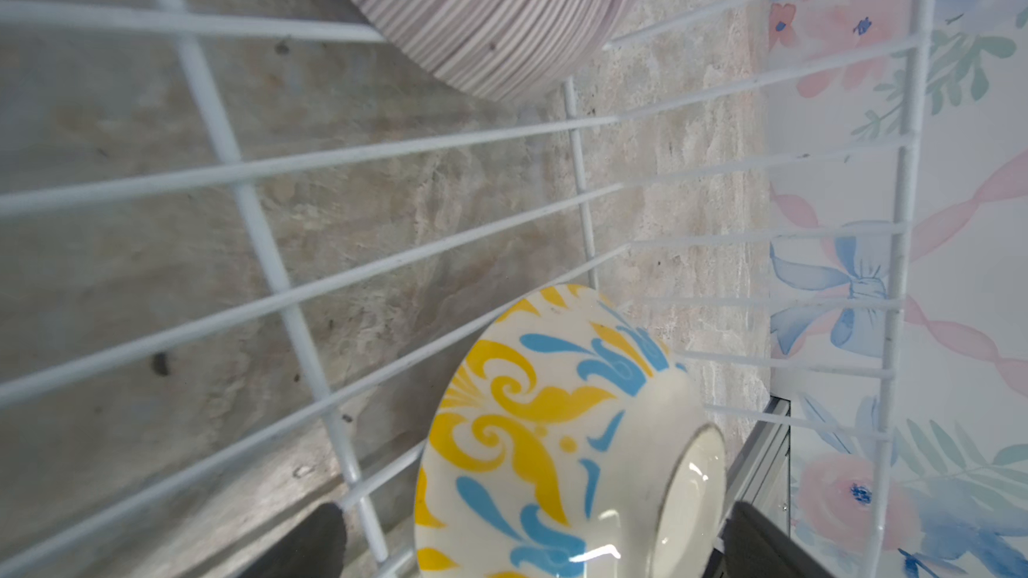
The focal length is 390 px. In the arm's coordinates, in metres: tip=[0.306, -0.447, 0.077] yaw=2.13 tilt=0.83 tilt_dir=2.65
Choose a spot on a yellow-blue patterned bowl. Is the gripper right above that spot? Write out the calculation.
Yellow-blue patterned bowl: at (569, 497)
Going straight down, the gripper lands at: (512, 511)
Gap right in the image ≈ 0.009 m
Gap up in the image ≈ 0.004 m
Image right, in the arm's axes = (cos(yaw), sin(yaw)) = (cos(2.13), sin(2.13)) = (-0.531, 0.848)
Image up, in the arm's axes = (-sin(yaw), cos(yaw)) = (-0.848, -0.531)
Move = gap right * image right + gap up * image up = 0.009 * (-0.531, 0.848) + 0.004 * (-0.848, -0.531) = (-0.008, 0.006) m
Target = tip + move = (0.306, -0.447) + (-0.008, 0.006) = (0.298, -0.441) m
Distance to move = sqrt((-0.008)^2 + 0.006^2) = 0.010 m
Lined up (within 0.02 m)? 0.010 < 0.02, so yes
